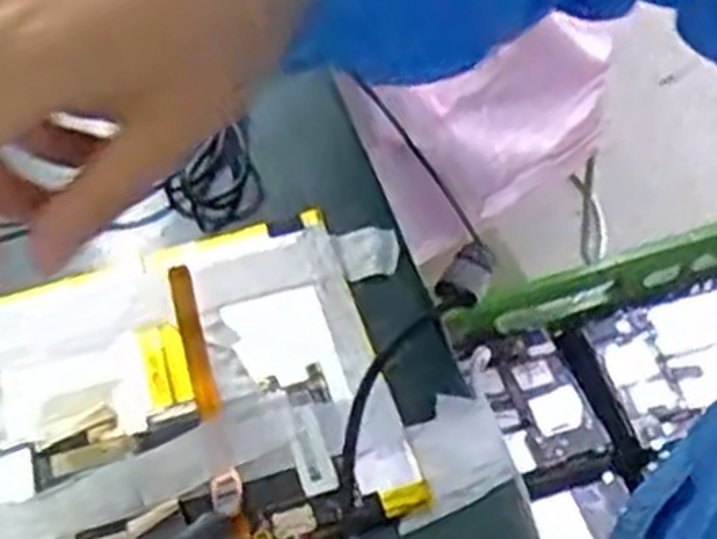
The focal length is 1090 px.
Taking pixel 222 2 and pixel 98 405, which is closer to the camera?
pixel 222 2

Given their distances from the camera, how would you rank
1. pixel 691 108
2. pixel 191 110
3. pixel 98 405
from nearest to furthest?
1. pixel 191 110
2. pixel 98 405
3. pixel 691 108

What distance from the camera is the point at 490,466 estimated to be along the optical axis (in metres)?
0.318

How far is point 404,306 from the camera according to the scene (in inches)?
14.16

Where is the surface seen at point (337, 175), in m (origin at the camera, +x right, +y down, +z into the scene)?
(-0.008, -0.034, 0.406)

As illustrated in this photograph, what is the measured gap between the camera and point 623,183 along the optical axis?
1293mm

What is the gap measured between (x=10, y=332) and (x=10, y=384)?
0.070ft

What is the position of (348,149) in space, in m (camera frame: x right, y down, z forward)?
(-0.004, -0.043, 0.404)

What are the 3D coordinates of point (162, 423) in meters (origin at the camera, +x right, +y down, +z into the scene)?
(-0.060, 0.048, 0.335)

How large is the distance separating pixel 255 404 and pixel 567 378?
0.666 metres

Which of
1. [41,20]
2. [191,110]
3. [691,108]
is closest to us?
[41,20]

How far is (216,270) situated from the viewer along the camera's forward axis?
14.64 inches

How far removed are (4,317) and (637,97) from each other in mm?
1008

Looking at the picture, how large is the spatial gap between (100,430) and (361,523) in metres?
0.087

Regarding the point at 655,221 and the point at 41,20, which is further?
the point at 655,221

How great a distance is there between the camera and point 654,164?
129.3cm

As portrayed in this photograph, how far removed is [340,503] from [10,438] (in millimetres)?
108

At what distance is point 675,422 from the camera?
0.952 metres

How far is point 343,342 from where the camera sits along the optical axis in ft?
1.154

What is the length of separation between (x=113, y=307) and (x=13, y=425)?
53 millimetres

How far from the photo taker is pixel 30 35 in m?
0.264

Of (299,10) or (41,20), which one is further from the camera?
(299,10)

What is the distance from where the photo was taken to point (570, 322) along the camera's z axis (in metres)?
1.047
